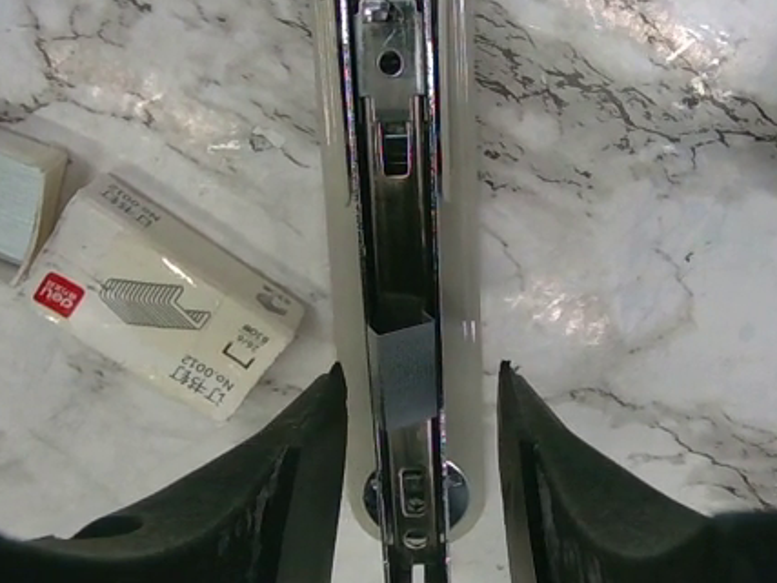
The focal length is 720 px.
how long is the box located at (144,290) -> 5.3 cm
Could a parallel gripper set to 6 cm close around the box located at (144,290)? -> yes
